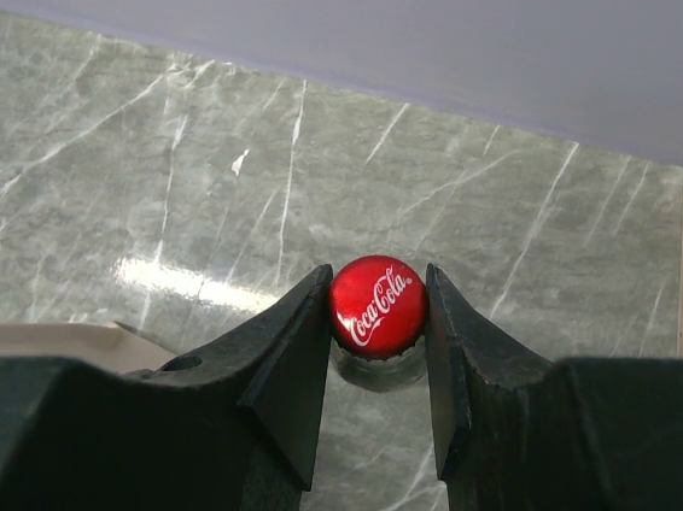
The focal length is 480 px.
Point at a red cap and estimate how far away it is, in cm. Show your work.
Pixel: (377, 293)
Edge pixels: (378, 256), (378, 358)
Size in pixels = 358 - 256 = 102 px
Actual size ≈ 2.7 cm
Depth = focal length × actual size / size in pixels = 480 × 2.7 / 102 = 12.7 cm
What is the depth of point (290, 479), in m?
0.094
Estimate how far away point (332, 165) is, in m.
0.399
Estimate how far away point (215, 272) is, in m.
0.376
